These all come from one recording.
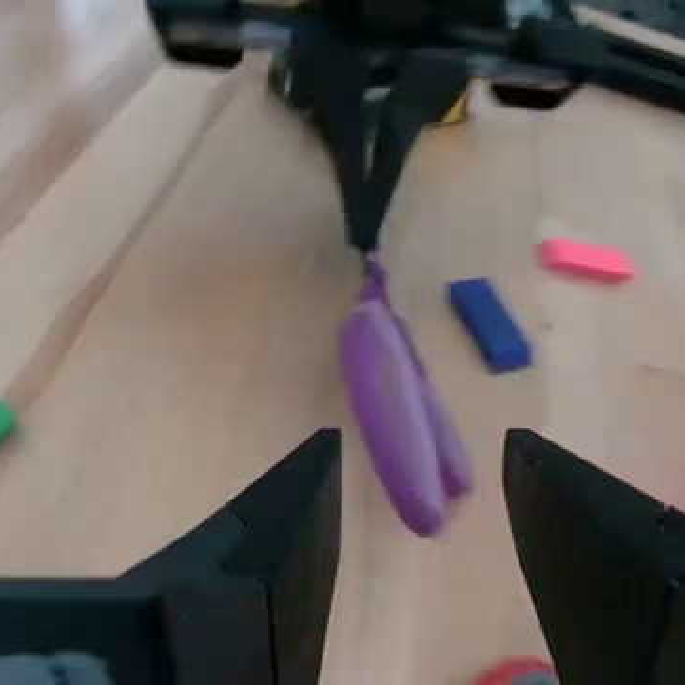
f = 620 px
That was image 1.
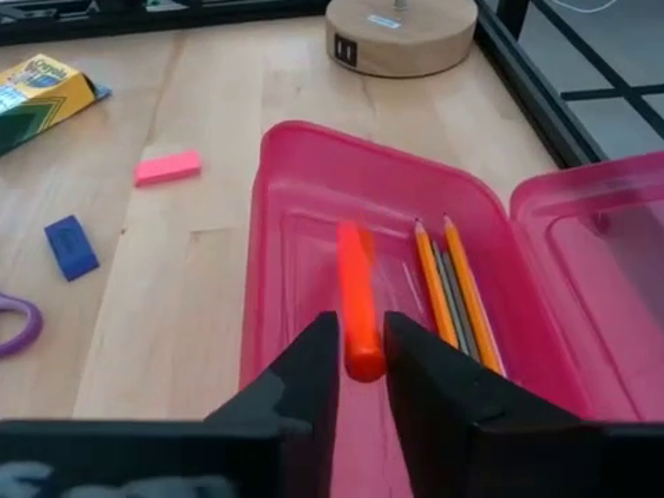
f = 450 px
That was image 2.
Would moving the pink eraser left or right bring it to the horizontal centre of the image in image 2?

Right

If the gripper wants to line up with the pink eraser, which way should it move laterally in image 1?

Right

